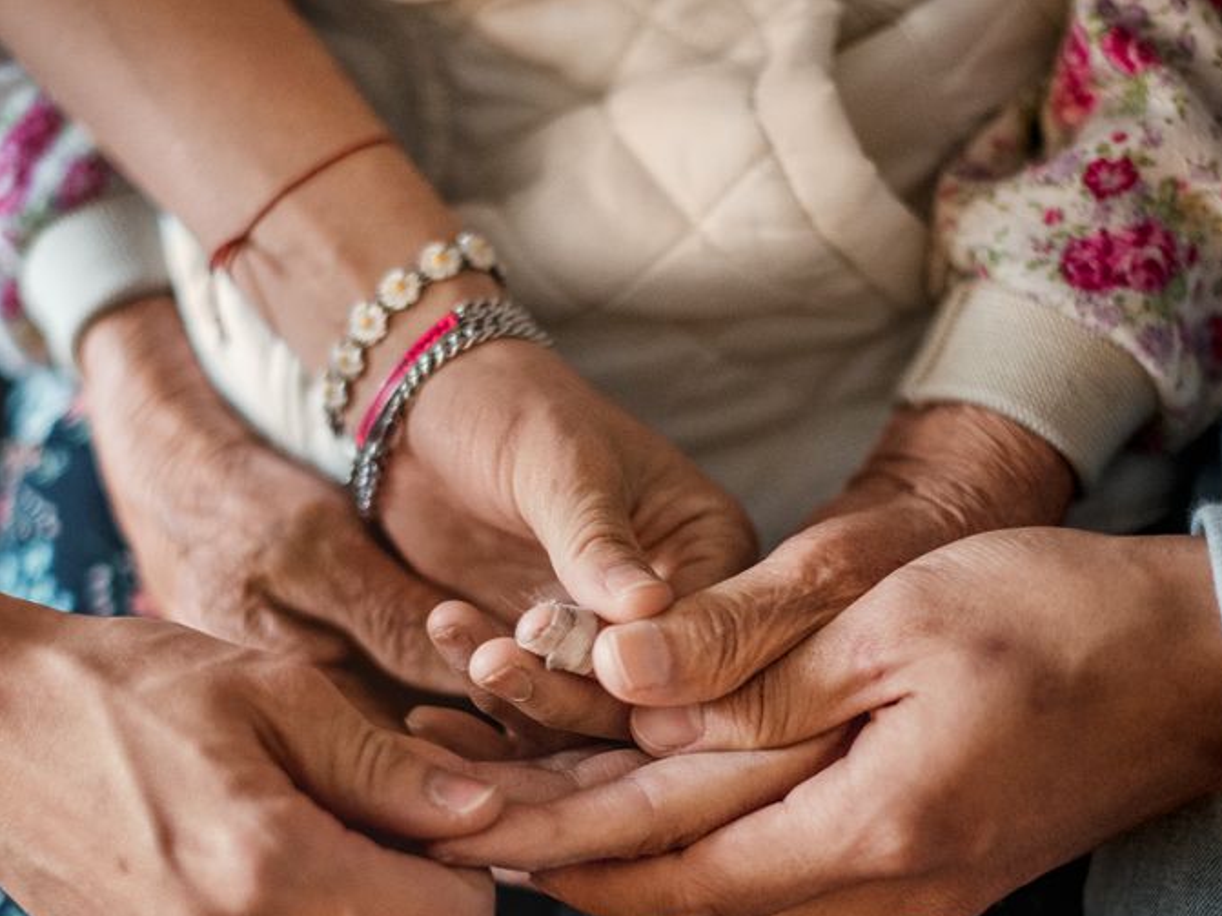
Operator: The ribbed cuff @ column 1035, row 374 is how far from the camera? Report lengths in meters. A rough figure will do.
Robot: Roughly 0.67 meters from the viewpoint.
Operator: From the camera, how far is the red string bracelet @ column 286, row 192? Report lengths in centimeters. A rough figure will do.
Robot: I'd estimate 71 centimeters.
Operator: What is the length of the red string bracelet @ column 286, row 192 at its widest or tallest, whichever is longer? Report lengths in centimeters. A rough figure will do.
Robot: Around 6 centimeters, longest side.
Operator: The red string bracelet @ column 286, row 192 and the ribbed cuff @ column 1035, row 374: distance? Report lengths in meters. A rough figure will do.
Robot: Best guess: 0.21 meters.
